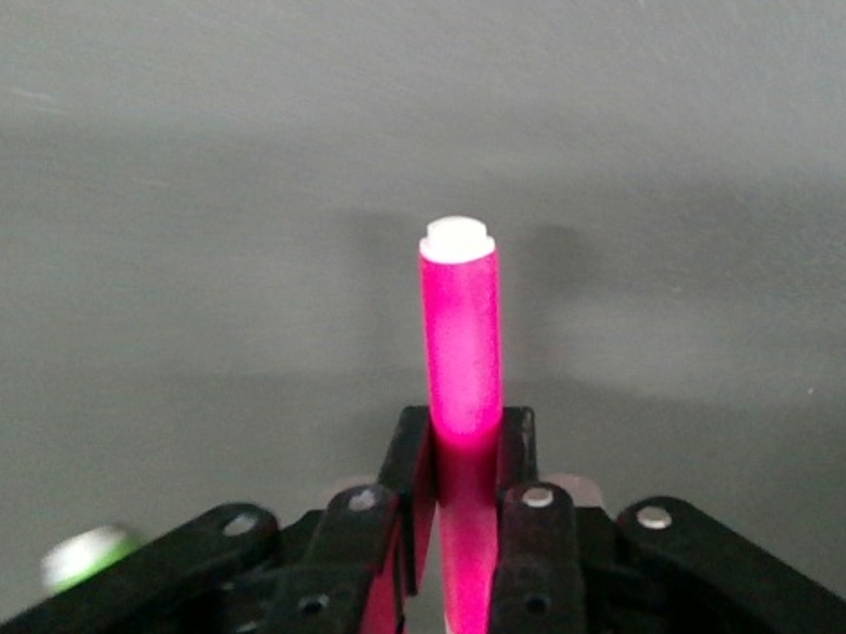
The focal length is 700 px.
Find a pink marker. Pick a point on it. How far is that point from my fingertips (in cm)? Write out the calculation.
Where the fingertips would meet: pixel (469, 478), depth ≈ 16.4 cm
Pink marker: pixel (465, 343), depth ≈ 12.8 cm
Ahead = object depth − fingertip depth = 12.8 − 16.4 = -3.6 cm
Right of the fingertips ≈ 0.2 cm
Down from the fingertips ≈ -3.9 cm
Straight-line distance = √(ahead² + right² + down²) = √((-3.6)² + 0.2² + (-3.9)²) = 5.3 cm
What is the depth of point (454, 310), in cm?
12.5
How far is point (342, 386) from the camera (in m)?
0.186
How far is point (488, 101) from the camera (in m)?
0.166
